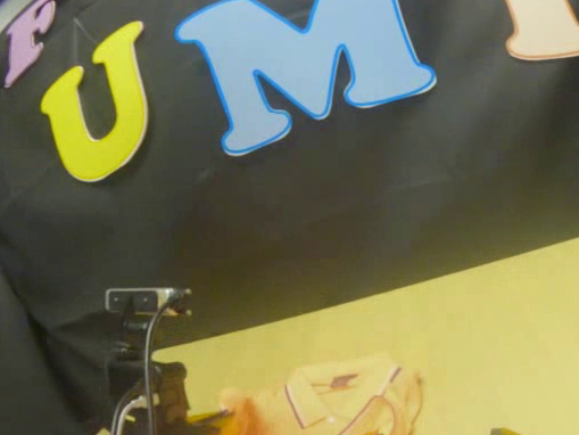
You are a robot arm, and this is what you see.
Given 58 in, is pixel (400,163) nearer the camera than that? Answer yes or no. Yes.
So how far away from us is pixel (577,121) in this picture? It's roughly 47.7 cm from the lens.
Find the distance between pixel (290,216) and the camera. Approximately 65.6 cm.
